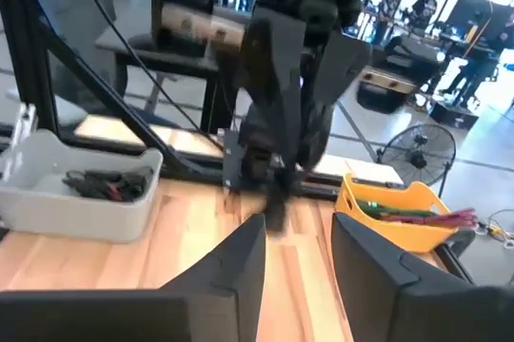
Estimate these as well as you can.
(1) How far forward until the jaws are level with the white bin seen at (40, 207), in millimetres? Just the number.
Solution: 241
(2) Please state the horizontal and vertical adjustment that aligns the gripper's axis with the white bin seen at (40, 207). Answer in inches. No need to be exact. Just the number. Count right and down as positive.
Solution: -12, 5
